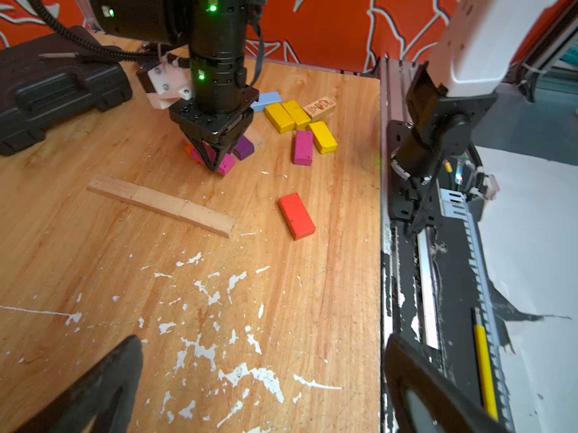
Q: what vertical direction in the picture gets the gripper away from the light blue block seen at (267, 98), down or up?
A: down
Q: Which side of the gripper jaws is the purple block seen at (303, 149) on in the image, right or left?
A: right
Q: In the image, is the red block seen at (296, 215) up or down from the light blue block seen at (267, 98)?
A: down
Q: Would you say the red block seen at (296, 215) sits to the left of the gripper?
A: No.
